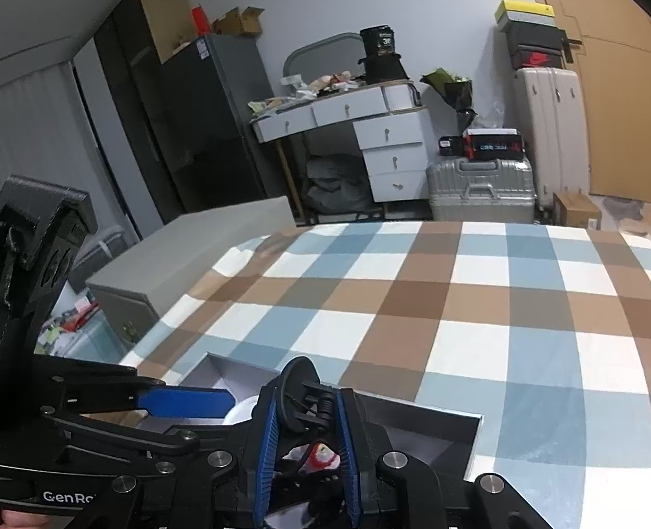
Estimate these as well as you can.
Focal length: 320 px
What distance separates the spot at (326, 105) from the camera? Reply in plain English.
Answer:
The spot at (326, 105) sits 5.0ft from the camera.
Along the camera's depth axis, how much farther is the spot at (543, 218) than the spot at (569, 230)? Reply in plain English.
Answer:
Measured from the camera, the spot at (543, 218) sits behind the spot at (569, 230) by 2.9ft.
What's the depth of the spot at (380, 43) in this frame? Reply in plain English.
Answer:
The distance from the camera to the spot at (380, 43) is 4.2ft.
